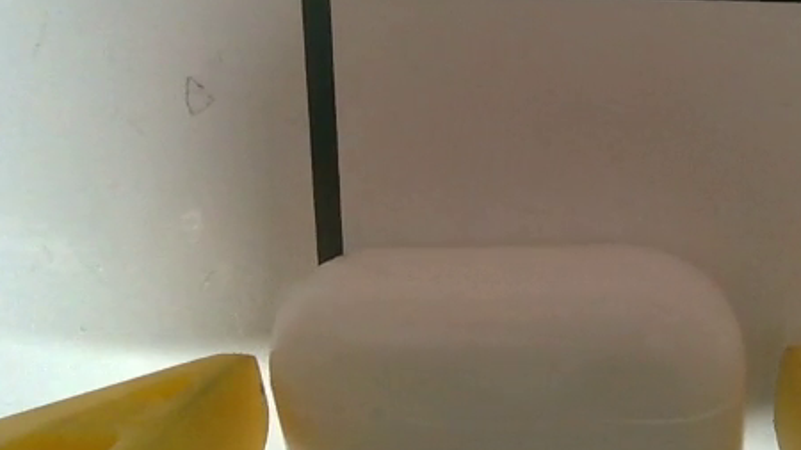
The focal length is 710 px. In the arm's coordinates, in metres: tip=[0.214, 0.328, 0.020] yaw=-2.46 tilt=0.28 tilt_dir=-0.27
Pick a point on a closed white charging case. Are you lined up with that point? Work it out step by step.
Closed white charging case: at (508, 388)
Where the gripper would land: (518, 387)
Gap right in the picture ~ 0.001 m
Gap up in the picture ~ 0.006 m
Picture right, in the arm's axes = (cos(yaw), sin(yaw)) = (cos(-2.46), sin(-2.46)) = (-0.777, -0.630)
Picture up, in the arm's axes = (-sin(yaw), cos(yaw)) = (0.630, -0.777)
Move = gap right * picture right + gap up * picture up = 0.001 * (-0.777, -0.630) + 0.006 * (0.630, -0.777) = (0.003, -0.005) m
Target = tip + move = (0.214, 0.328) + (0.003, -0.005) = (0.217, 0.323) m
Distance to move = sqrt(0.003**2 + (-0.005)**2) = 0.006 m
Lined up (within 0.02 m)? 0.006 < 0.02, so yes
